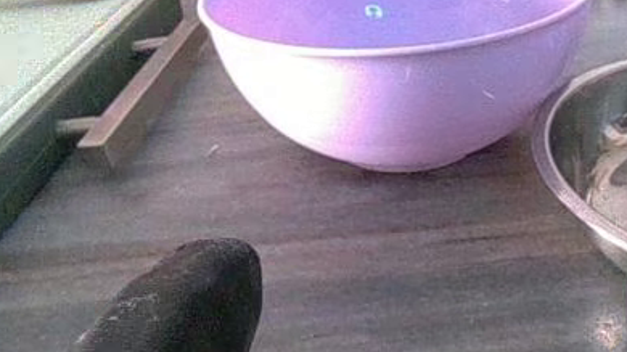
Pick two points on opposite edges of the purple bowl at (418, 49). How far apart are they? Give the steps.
Physical span ≈ 11.4 cm
Edges: (220, 59), (578, 42)
Span in the image = √((578 − 220)² + (59 − 42)²) = 358 px
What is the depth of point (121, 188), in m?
0.245
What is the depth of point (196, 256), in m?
0.090
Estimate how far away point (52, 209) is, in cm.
23.6
